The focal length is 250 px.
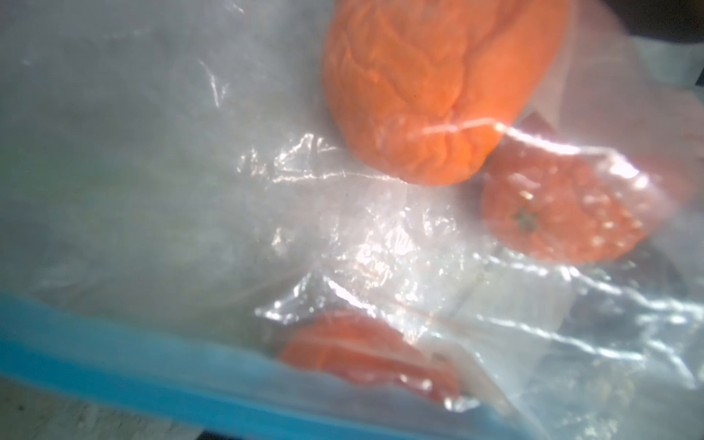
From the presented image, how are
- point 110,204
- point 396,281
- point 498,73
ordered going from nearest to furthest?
point 498,73
point 110,204
point 396,281

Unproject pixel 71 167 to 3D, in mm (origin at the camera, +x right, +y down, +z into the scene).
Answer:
(-94, -18, 83)

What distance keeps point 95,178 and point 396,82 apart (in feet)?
0.344

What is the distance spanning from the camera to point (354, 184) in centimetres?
10.6

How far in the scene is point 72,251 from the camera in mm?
84

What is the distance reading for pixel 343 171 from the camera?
104mm

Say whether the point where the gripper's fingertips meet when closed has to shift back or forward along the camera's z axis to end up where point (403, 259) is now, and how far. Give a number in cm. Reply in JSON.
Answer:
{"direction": "forward", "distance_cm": 2.3}

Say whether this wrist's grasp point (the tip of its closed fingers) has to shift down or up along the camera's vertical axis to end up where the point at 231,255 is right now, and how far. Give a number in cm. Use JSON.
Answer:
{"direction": "up", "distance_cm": 3.8}

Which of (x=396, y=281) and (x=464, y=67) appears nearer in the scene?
(x=464, y=67)

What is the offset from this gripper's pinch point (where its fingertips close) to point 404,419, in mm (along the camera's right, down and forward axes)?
(25, 33, 17)

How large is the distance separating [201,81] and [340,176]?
62mm

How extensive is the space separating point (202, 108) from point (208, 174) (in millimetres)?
23

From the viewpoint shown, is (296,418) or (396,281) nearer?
(296,418)

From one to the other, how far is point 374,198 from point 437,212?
33 millimetres

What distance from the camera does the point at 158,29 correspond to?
3.50 inches

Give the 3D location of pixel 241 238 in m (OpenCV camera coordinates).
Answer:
(-0.043, 0.006, 0.100)

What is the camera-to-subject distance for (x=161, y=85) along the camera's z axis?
90mm

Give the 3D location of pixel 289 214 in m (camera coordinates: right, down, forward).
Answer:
(-0.024, -0.003, 0.103)

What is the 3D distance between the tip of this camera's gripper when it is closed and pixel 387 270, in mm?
41

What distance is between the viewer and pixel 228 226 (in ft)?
0.322

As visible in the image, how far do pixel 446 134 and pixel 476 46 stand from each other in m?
0.021

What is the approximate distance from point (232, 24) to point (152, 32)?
2.8 centimetres

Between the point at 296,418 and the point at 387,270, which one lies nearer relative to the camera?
the point at 296,418

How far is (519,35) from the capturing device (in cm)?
6.6

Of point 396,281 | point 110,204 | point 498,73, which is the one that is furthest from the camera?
point 396,281

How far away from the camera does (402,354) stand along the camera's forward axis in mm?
116

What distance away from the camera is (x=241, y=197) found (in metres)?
0.098
